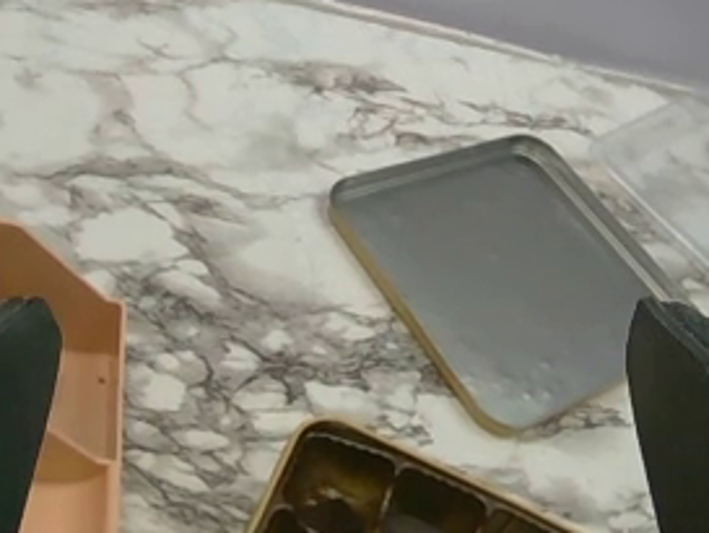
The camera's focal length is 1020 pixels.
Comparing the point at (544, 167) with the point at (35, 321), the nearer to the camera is the point at (35, 321).
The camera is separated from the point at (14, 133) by 579 millimeters.
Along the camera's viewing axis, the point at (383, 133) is 671 millimeters out.
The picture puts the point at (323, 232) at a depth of 598 millimeters.
